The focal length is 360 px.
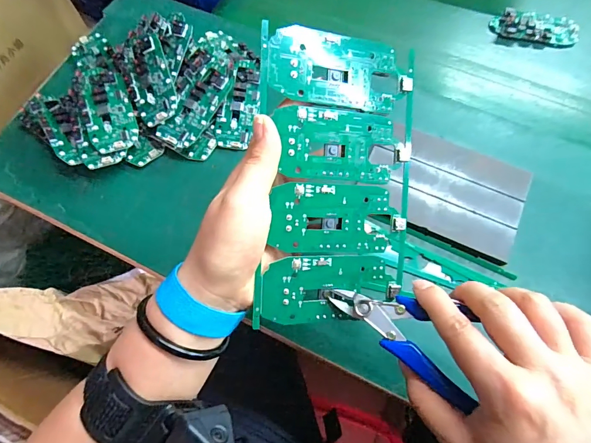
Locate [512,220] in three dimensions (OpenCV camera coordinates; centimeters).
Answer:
(19.8, -0.1, 32.9)

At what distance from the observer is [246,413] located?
16.92 inches

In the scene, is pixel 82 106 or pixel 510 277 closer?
pixel 510 277

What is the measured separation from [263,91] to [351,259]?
12.4 centimetres

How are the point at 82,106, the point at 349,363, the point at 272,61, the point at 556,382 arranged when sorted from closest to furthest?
the point at 556,382, the point at 272,61, the point at 349,363, the point at 82,106

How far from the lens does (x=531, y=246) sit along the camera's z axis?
0.329 m

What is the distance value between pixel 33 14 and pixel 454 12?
563 millimetres

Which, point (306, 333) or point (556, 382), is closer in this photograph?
point (556, 382)

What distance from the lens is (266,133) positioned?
207 mm

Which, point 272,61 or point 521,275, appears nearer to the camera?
point 272,61

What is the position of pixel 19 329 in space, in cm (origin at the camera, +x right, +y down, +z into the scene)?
(-38.5, 15.1, 50.1)

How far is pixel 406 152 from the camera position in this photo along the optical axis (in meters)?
0.250

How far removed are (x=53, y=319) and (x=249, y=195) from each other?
1.470 ft

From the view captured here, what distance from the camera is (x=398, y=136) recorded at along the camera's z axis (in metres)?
0.249

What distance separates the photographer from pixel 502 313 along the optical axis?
0.629 feet

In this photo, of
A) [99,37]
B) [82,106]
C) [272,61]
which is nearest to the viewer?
[272,61]

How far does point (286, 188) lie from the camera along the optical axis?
228mm

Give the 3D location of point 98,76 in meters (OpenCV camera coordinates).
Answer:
(-0.197, -0.145, 0.360)

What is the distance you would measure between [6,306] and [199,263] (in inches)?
17.69

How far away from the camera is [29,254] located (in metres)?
0.672

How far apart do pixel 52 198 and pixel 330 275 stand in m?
0.292

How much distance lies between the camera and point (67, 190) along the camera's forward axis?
0.357 meters

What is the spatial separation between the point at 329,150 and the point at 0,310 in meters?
0.521
